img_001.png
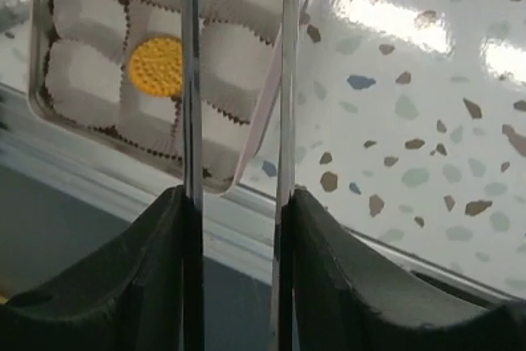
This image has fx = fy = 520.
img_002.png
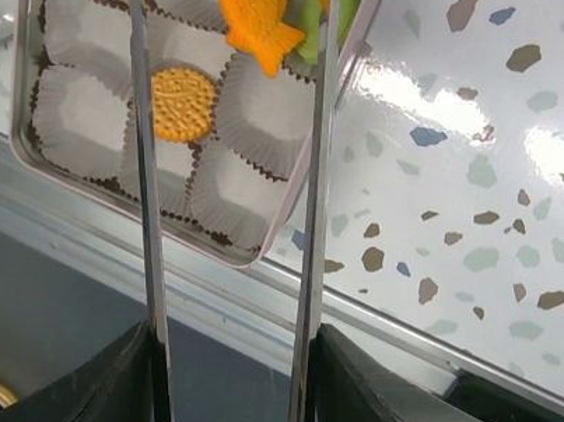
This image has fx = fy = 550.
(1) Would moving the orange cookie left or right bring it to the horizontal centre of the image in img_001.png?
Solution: Right
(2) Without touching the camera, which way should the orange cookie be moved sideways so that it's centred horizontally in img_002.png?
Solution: Right
